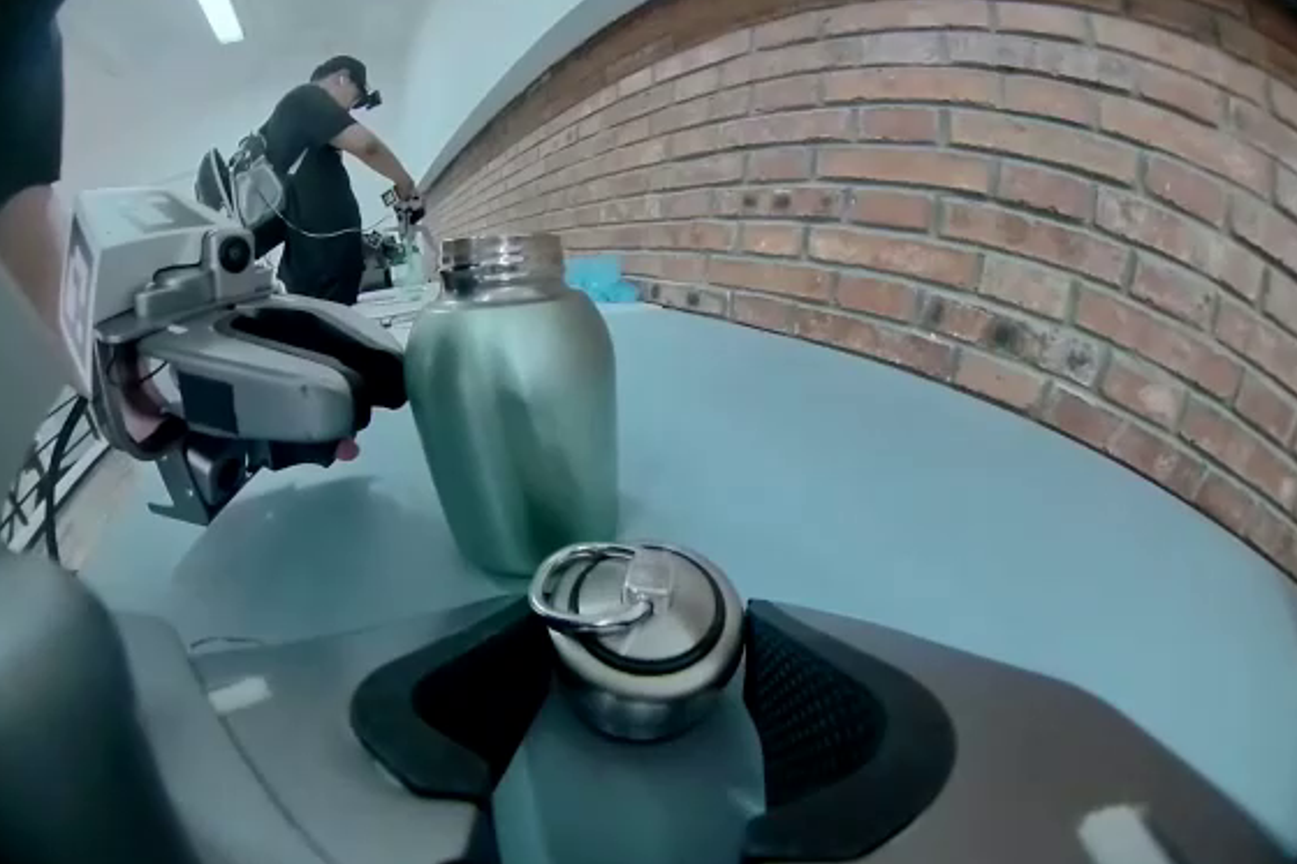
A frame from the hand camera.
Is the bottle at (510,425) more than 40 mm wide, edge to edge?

yep

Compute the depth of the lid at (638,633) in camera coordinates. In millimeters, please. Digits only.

71

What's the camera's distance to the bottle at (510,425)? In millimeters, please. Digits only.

95

